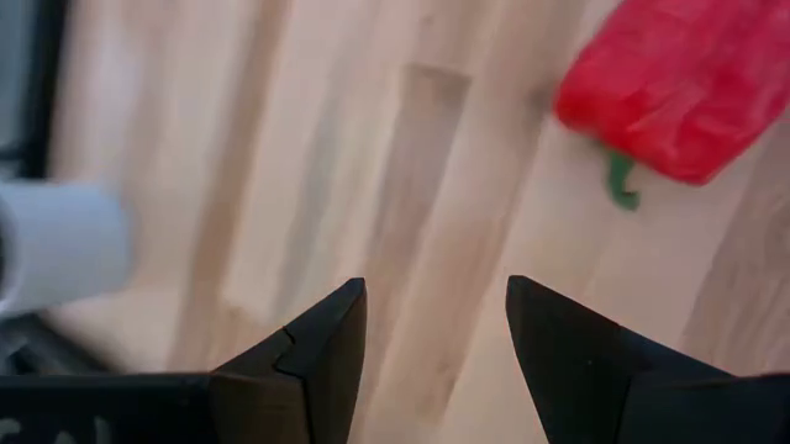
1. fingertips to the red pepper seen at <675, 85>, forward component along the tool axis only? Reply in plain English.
Ignoring sideways offset, the red pepper seen at <675, 85> is ahead of the fingertips along the gripper's pointing direction by 3.7 cm.
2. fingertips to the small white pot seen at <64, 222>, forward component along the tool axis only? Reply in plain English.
Ignoring sideways offset, the small white pot seen at <64, 222> is ahead of the fingertips along the gripper's pointing direction by 17.7 cm.
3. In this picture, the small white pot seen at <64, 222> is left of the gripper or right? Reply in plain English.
Relative to the gripper, the small white pot seen at <64, 222> is on the left.
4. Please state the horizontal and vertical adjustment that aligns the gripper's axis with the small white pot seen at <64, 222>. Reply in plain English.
To line the gripper up with the small white pot seen at <64, 222> in its own frame, it should move 25.7 cm left and 4.1 cm down.
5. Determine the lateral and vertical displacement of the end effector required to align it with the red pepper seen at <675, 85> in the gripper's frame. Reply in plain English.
The alignment correction needed for the red pepper seen at <675, 85> in the gripper frame is 7.7 cm right and 5.5 cm up.
